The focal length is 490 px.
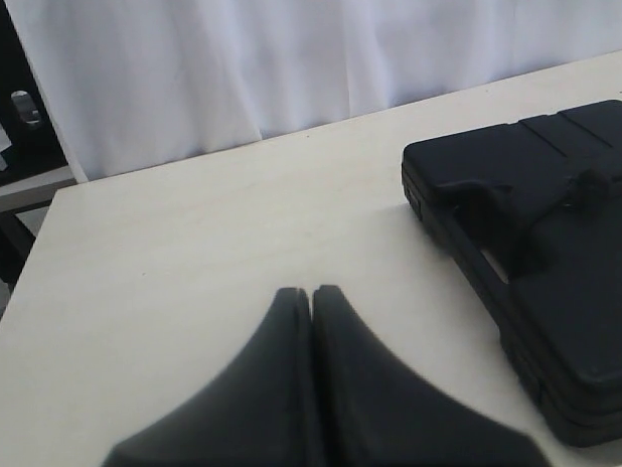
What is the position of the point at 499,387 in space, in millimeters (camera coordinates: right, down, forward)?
(115, 94, 310)

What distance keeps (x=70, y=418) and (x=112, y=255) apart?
0.191 metres

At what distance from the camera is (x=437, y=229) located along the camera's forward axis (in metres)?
0.398

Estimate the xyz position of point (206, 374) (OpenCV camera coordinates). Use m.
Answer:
(-0.074, 0.100, 0.355)

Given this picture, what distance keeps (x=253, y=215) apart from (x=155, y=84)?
0.213 metres

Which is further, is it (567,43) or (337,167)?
(567,43)

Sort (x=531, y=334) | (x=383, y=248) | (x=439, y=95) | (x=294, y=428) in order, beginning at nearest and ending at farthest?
1. (x=294, y=428)
2. (x=531, y=334)
3. (x=383, y=248)
4. (x=439, y=95)

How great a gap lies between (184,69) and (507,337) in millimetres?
463

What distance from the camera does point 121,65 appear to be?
0.564m

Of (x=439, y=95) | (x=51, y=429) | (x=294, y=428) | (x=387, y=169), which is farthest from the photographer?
(x=439, y=95)

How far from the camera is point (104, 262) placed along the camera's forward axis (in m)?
0.492

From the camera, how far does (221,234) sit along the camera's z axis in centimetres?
49.9

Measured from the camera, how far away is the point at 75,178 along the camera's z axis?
63.8 cm

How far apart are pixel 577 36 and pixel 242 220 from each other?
556 mm

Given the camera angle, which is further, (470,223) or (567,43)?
(567,43)

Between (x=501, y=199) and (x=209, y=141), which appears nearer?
(x=501, y=199)

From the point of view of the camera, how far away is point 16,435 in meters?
0.338

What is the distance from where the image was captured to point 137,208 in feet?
1.869

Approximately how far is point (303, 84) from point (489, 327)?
41.0 cm

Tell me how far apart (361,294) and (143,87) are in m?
0.377

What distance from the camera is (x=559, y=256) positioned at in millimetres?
314

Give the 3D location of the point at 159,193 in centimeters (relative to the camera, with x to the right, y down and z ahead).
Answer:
(-18.2, -4.8, 59.4)

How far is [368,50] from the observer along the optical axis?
2.070 feet
